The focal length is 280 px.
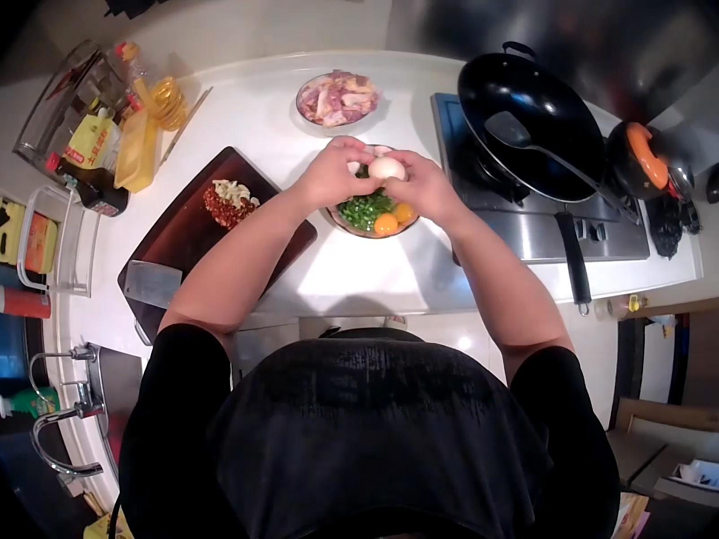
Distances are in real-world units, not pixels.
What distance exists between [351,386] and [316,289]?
260 mm

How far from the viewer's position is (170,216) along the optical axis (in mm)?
458

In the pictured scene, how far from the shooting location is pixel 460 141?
50.7cm

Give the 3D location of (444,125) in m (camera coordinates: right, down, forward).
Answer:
(0.180, -0.311, 0.521)

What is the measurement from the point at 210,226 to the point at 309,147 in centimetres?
24.7

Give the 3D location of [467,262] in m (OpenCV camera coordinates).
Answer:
(0.123, -0.007, 0.300)

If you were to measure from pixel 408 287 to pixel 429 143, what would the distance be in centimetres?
30.5

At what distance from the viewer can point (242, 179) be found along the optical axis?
0.467 meters

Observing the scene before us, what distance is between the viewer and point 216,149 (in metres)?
0.488

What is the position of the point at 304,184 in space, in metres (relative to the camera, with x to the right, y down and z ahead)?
(-0.066, -0.099, 0.309)

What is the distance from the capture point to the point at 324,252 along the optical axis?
480 millimetres

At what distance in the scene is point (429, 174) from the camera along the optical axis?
0.311m

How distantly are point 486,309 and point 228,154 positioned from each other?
21.20 inches

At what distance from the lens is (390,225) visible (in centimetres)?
44.7

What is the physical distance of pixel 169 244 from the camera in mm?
445

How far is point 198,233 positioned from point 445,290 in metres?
0.475

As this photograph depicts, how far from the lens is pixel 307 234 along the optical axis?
1.504 ft

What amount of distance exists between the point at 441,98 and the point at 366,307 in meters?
0.493
